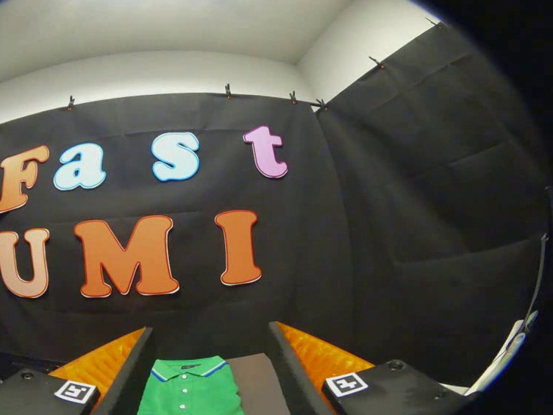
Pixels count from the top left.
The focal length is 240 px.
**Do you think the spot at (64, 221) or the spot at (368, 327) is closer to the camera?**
spot at (64, 221)

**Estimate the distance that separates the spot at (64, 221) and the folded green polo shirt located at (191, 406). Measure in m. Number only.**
0.794

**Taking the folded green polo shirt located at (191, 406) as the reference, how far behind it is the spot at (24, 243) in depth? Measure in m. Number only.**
0.260

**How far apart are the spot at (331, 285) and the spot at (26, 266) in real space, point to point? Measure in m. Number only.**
1.226

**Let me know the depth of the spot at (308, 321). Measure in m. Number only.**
0.883

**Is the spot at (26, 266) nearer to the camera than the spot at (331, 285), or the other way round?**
spot at (26, 266)

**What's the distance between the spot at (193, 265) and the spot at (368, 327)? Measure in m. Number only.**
0.805

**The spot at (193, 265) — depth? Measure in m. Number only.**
0.765

